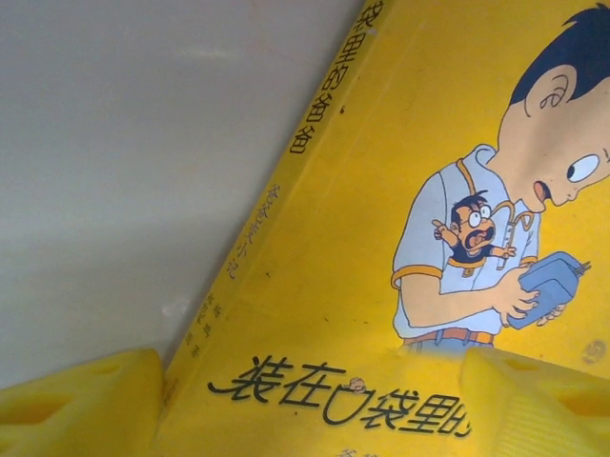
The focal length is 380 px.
Q1. What's the depth to the yellow book near x=381, y=239?
a) 4.8 cm
b) 9.3 cm
A1. b) 9.3 cm

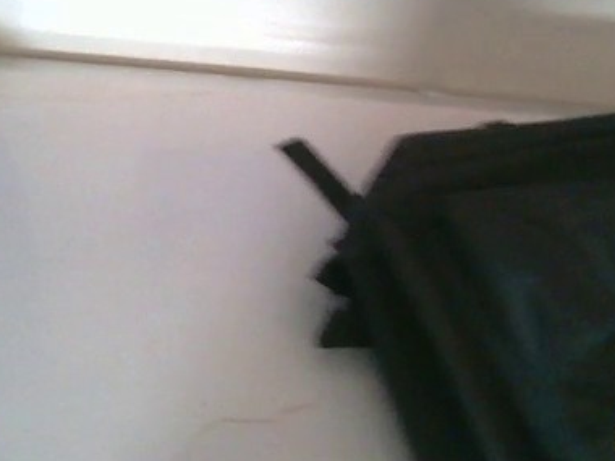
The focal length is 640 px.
Q2. What's the depth to the bag near x=581, y=346?
a) 14.3 cm
b) 6.5 cm
c) 3.0 cm
d) 31.4 cm
A2. d) 31.4 cm

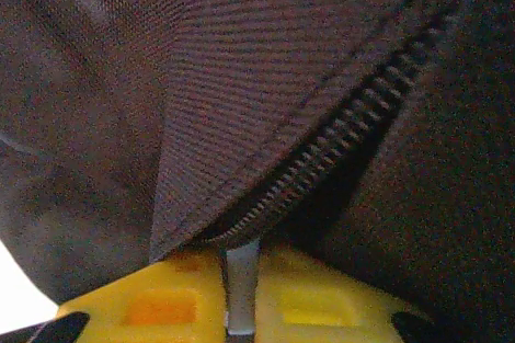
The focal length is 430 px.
Q3. What's the depth to the bag near x=105, y=13?
a) 7.3 cm
b) 10.5 cm
A3. b) 10.5 cm

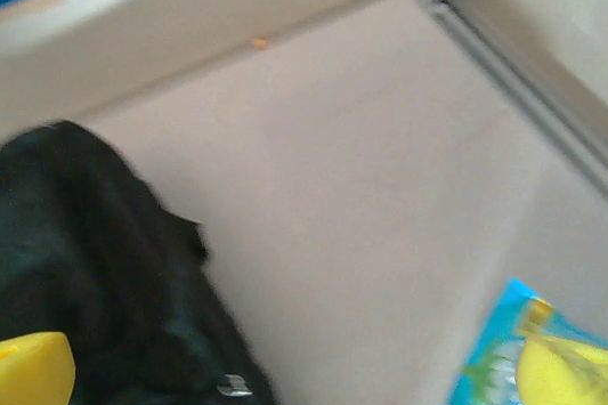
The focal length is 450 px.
Q4. What's the depth to the side rail near x=553, y=96?
a) 57.1 cm
b) 27.3 cm
c) 39.5 cm
d) 82.6 cm
A4. c) 39.5 cm

